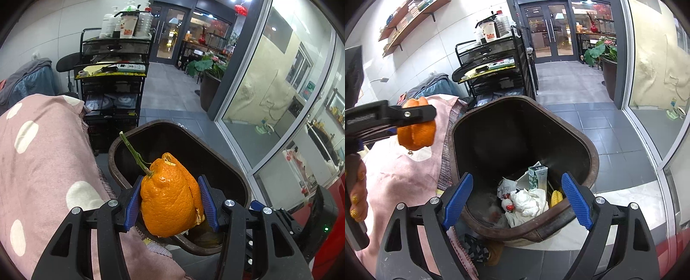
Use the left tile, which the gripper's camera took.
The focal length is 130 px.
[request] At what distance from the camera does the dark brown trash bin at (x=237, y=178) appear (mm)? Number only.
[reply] 282
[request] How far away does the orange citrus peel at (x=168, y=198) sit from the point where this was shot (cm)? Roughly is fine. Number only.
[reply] 9
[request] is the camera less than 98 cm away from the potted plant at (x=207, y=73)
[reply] no
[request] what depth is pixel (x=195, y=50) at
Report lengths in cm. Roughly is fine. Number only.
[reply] 294
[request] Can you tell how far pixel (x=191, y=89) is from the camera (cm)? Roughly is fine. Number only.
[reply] 252
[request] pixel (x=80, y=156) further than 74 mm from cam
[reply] yes
